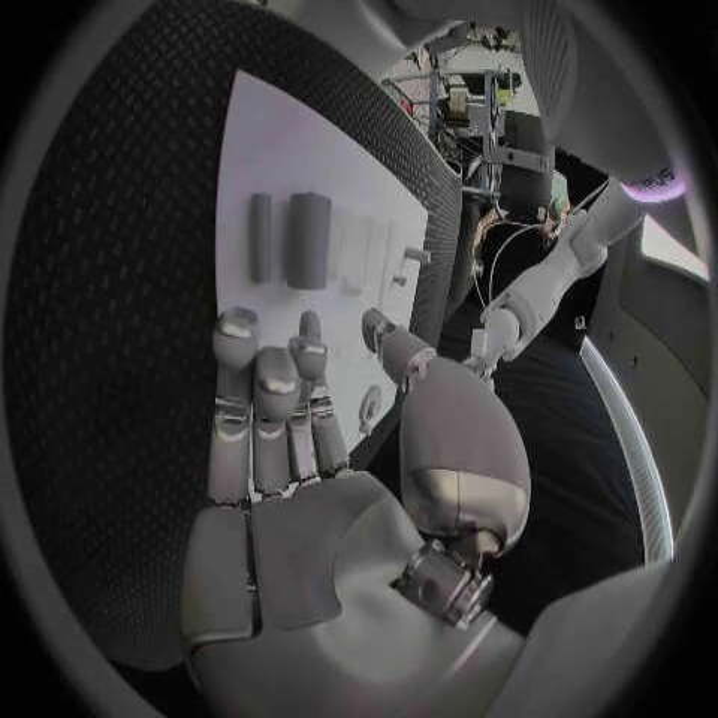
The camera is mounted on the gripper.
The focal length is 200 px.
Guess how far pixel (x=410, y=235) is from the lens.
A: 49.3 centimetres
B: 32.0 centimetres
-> B
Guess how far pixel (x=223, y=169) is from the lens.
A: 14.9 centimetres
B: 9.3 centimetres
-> B
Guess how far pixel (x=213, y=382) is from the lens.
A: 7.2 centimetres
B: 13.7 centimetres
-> B
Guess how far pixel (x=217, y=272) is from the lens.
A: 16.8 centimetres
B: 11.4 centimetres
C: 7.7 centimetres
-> B
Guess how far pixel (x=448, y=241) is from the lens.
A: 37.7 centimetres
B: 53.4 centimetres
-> B
